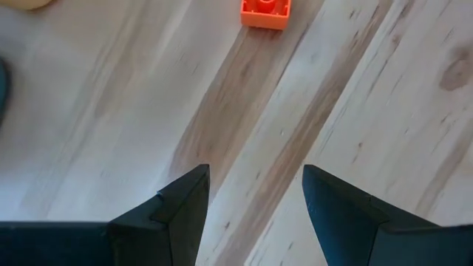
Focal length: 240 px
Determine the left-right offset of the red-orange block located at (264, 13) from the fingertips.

right by 0.008 metres

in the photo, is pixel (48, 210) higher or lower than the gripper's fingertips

lower

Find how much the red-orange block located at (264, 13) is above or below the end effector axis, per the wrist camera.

up by 0.078 metres

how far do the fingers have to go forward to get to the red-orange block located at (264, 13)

about 0.084 metres

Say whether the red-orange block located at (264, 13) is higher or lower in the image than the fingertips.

higher

